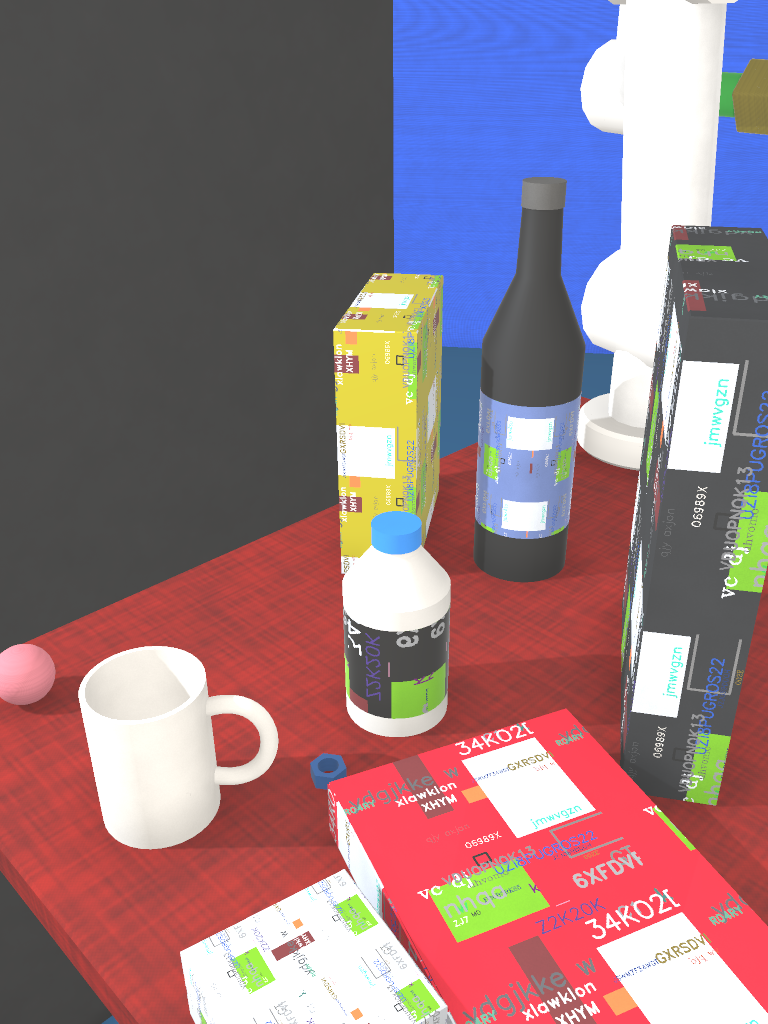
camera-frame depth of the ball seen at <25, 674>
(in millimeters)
Approx. 607 mm.
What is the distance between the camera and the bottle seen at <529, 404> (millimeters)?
Approx. 685 mm.
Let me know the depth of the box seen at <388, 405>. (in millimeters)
Approx. 694 mm.
